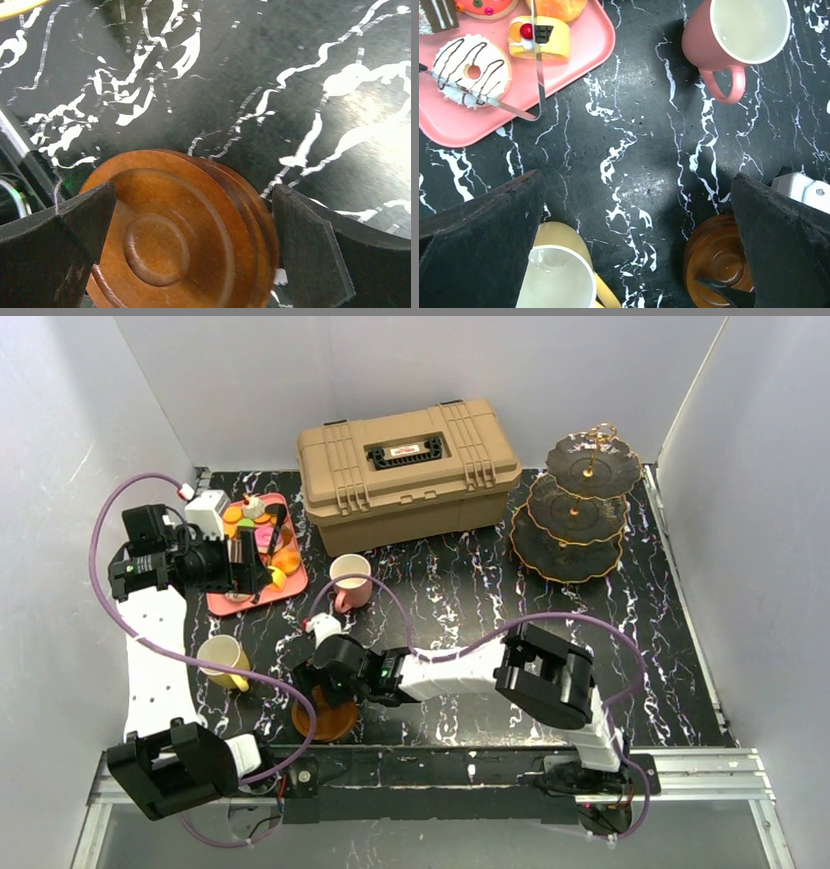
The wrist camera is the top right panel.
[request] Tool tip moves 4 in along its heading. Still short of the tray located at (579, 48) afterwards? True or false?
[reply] true
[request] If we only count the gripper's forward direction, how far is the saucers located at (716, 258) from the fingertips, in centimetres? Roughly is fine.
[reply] 4 cm
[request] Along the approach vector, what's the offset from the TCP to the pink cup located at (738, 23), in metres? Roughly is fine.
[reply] 0.21 m
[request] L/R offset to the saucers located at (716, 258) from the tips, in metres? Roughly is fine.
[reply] 0.09 m to the right
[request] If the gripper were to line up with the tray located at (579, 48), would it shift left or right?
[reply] left
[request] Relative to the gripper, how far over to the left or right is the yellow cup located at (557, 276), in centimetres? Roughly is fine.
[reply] 7 cm to the left
